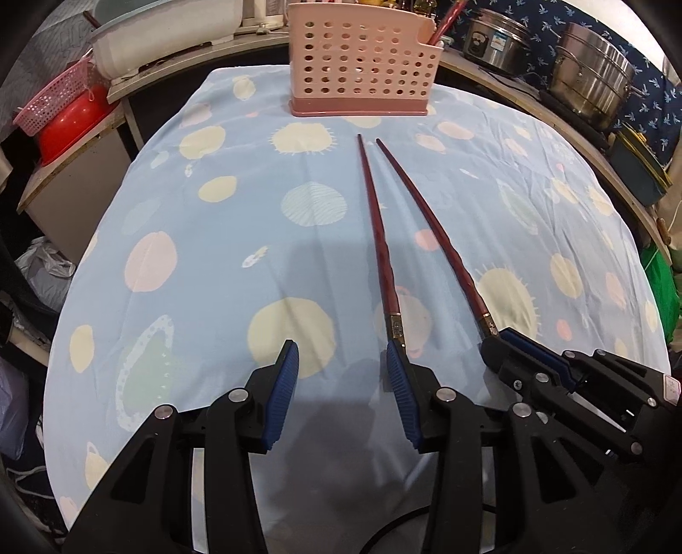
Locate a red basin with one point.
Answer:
[64, 128]

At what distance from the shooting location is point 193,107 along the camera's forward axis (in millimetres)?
260

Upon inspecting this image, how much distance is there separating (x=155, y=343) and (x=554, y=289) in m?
0.290

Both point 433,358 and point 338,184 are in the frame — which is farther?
point 338,184

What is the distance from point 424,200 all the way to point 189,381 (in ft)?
0.680

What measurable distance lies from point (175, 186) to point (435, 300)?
0.745 feet

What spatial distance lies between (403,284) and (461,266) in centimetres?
4.6

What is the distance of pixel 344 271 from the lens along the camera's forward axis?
6.26 inches

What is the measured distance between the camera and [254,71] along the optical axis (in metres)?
0.336

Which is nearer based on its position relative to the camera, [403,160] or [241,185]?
[241,185]

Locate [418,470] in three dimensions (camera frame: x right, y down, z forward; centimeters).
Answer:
(3.8, 9.6, 10.0)

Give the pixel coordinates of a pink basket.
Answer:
(47,98)

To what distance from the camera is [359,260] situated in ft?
0.539

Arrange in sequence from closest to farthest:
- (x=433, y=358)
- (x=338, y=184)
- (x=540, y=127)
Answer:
1. (x=433, y=358)
2. (x=338, y=184)
3. (x=540, y=127)

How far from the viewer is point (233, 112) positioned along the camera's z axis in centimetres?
26.2

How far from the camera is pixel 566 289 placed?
16.6 cm

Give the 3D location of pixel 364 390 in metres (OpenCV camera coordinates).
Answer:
(0.011, 0.057, 0.122)

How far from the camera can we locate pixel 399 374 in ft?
0.321

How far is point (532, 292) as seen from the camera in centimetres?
16.2
